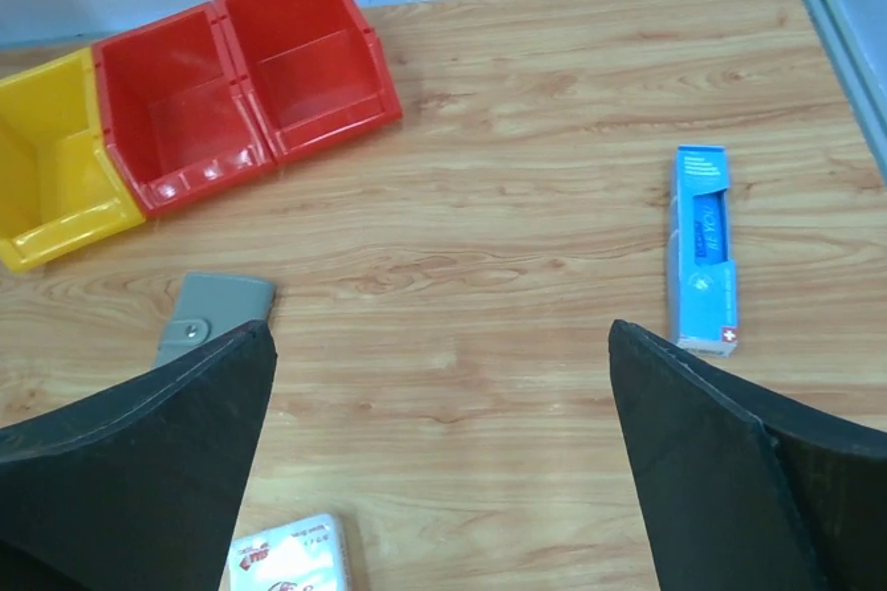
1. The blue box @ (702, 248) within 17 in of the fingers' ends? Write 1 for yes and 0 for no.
1
